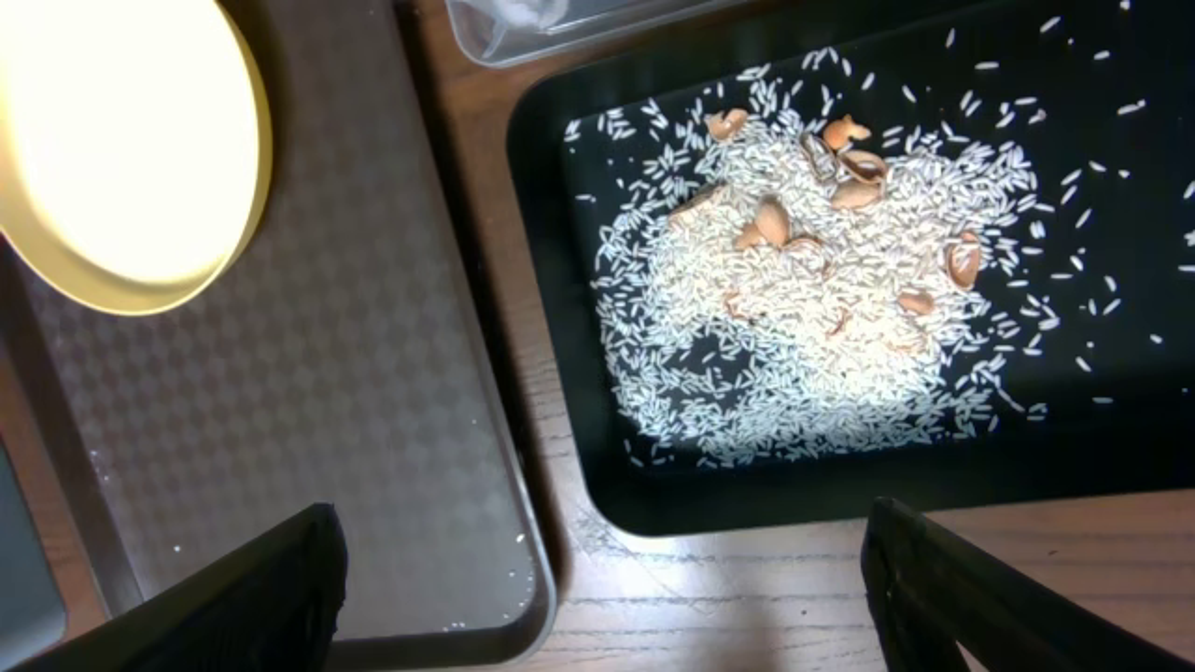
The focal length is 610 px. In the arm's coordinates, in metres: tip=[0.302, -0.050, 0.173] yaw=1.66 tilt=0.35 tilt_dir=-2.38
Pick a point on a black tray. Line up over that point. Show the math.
Black tray: pixel (1106, 448)
Going straight down, the gripper lands at: (685, 349)
Offset right in the image ≈ 0.162 m
Offset up in the image ≈ -0.031 m
Image right, in the arm's axes = (cos(yaw), sin(yaw)) = (cos(1.66), sin(1.66)) = (-0.089, 0.996)
Image up, in the arm's axes = (-sin(yaw), cos(yaw)) = (-0.996, -0.089)
Move = offset right · image right + offset up · image up = 0.162 · (-0.089, 0.996) + (-0.031) · (-0.996, -0.089) = (0.016, 0.164) m
Goal = tip + move = (0.302, -0.050) + (0.016, 0.164) = (0.318, 0.114) m
Distance to move = √(0.016² + 0.164²) = 0.165 m
Already lined up (within 0.02 m)? 0.165 ≥ 0.02, so no
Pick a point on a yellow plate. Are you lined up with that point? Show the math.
Yellow plate: pixel (135, 111)
Going straight down, the gripper lands at: (685, 349)
Offset right in the image ≈ -0.286 m
Offset up in the image ≈ 0.114 m
Image right, in the arm's axes = (cos(yaw), sin(yaw)) = (cos(1.66), sin(1.66)) = (-0.089, 0.996)
Image up, in the arm's axes = (-sin(yaw), cos(yaw)) = (-0.996, -0.089)
Move = offset right · image right + offset up · image up = -0.286 · (-0.089, 0.996) + 0.114 · (-0.996, -0.089) = (-0.088, -0.295) m
Goal = tip + move = (0.302, -0.050) + (-0.088, -0.295) = (0.214, -0.345) m
Distance to move = √((-0.088)² + (-0.295)²) = 0.308 m
Lined up (within 0.02 m)? 0.308 ≥ 0.02, so no
